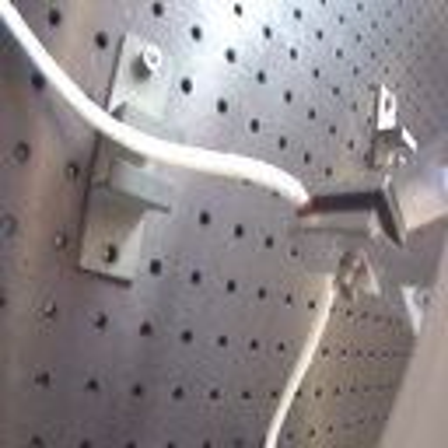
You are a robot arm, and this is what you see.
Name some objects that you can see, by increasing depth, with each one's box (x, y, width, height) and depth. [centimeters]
1. small metal bracket: [80, 35, 102, 245], 14.3 cm
2. small metal bracket: [371, 84, 45, 84], 30.4 cm

